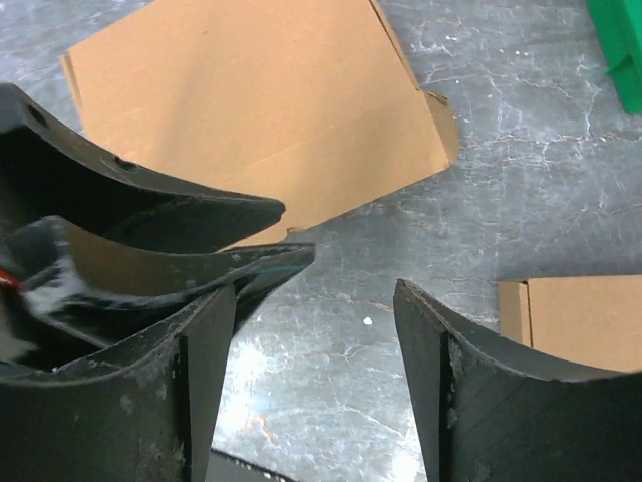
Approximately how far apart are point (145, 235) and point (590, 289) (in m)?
0.270

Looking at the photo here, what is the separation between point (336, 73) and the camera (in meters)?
0.288

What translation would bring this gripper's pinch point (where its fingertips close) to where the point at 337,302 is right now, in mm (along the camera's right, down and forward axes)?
(18, 36, 196)

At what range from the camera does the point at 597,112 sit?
32.3cm

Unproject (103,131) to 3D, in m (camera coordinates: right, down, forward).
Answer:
(-0.178, -0.091, 0.321)

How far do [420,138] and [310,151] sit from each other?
0.261 ft

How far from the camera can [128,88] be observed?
321 mm

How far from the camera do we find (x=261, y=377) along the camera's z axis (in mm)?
351

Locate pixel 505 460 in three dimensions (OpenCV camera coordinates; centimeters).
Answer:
(3.3, 3.8, 6.8)

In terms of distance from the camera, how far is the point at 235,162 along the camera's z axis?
296 millimetres

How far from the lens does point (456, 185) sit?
1.107 feet

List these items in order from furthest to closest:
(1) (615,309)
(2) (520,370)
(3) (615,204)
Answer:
(3) (615,204), (1) (615,309), (2) (520,370)

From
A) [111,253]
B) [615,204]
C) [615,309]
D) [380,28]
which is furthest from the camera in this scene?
[615,204]

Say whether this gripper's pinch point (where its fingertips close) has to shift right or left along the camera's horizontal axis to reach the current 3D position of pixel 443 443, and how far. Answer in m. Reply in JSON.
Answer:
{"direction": "right", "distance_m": 0.033}

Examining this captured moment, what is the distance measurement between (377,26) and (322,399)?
30.3cm

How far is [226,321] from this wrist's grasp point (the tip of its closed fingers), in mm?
34

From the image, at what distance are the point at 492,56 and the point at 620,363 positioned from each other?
261 millimetres

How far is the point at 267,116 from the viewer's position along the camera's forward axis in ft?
0.966

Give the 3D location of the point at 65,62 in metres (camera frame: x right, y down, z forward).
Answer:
(-0.222, -0.157, 0.340)

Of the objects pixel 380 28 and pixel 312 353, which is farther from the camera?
pixel 312 353

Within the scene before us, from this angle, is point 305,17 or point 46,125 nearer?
point 46,125

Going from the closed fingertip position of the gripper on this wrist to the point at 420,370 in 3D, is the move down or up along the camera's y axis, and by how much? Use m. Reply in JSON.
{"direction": "down", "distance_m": 0.020}

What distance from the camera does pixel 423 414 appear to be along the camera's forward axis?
0.113 metres

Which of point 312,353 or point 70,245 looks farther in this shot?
point 312,353

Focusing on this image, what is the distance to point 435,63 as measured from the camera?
34.9 cm

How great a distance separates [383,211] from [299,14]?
0.172m
